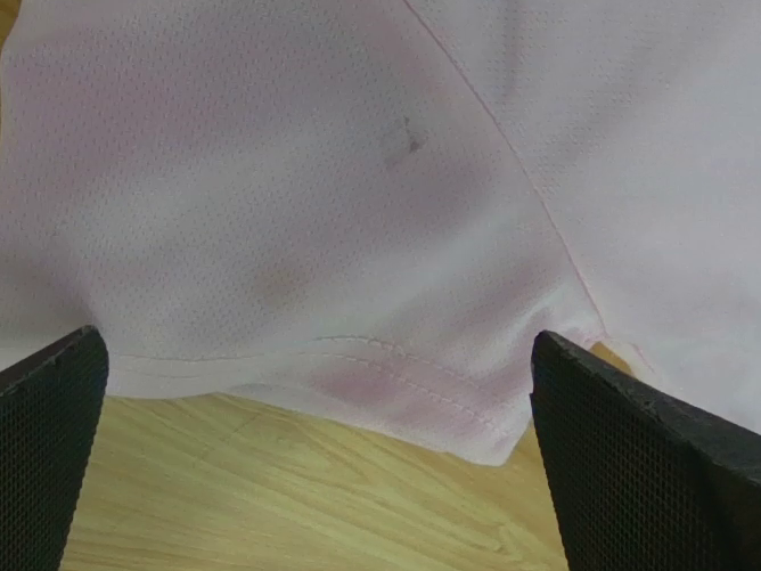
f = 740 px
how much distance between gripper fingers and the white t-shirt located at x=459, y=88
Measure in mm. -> 63 millimeters
